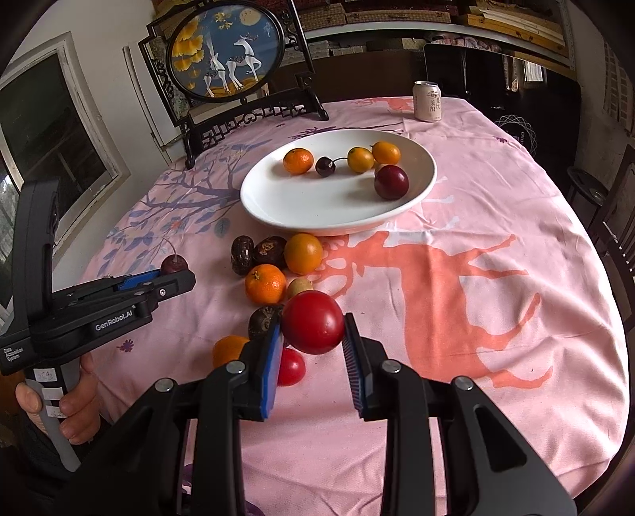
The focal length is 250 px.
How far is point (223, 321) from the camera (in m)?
0.218
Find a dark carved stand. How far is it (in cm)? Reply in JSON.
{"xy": [203, 135], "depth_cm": 57.4}
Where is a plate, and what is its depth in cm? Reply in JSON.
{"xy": [342, 203], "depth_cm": 28.6}
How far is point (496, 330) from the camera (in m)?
0.148
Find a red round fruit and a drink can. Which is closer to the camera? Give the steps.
Red round fruit: at (312, 321), depth ≈ 10.5 cm
Drink can: at (426, 93), depth ≈ 38.6 cm
Compare the depths: 10.5 < 38.6
Closer to the camera: red round fruit
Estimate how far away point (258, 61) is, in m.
0.459
